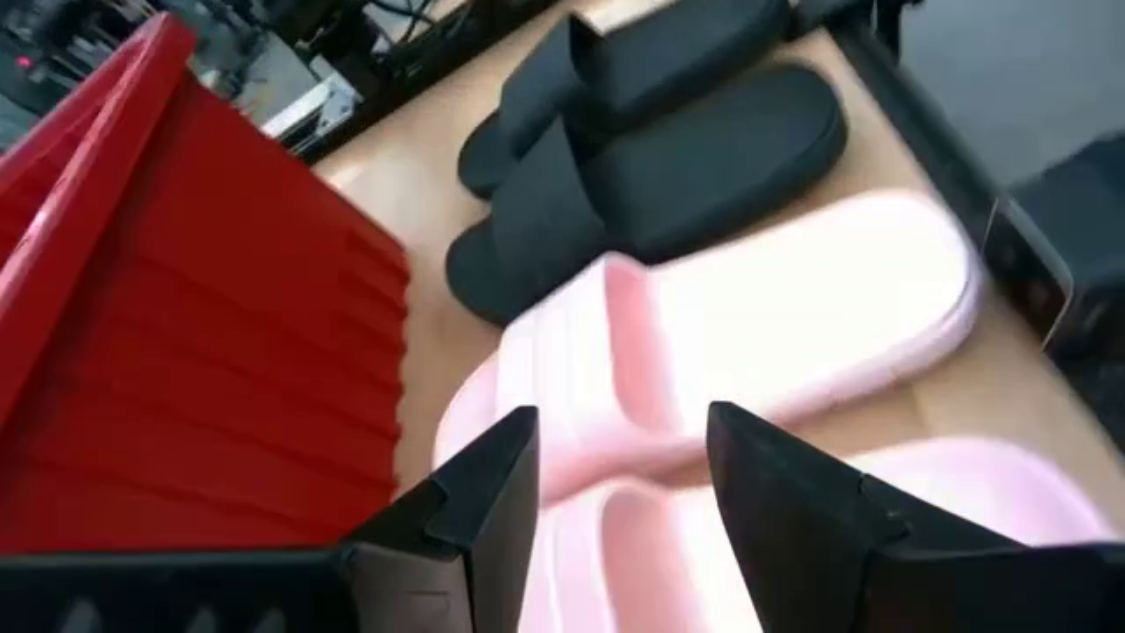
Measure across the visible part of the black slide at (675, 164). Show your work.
Real span ≈ 23.1 cm
Endpoints: (447, 254), (837, 102)
Span in pixels = √((837 − 447)² + (254 − 102)²) = 419 px
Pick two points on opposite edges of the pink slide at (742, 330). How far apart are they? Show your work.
Real span ≈ 23.4 cm
Endpoints: (445, 416), (975, 263)
Span in pixels = √((975 − 445)² + (416 − 263)²) = 552 px
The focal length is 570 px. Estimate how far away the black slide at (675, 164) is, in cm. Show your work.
Distance from the camera = focal length × real span / span in pixels = 570 × 23.1 / 419 = 31.4 cm
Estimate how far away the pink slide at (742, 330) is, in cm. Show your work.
Distance from the camera = focal length × real span / span in pixels = 570 × 23.4 / 552 = 24.2 cm
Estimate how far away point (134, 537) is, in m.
0.201
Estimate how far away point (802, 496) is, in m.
0.070
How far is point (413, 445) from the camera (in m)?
0.338
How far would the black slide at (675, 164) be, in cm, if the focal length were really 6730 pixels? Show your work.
Distance from the camera = focal length × real span / span in pixels = 6730 × 23.1 / 419 = 371.0 cm
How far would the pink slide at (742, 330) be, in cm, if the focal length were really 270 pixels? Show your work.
Distance from the camera = focal length × real span / span in pixels = 270 × 23.4 / 552 = 11.4 cm
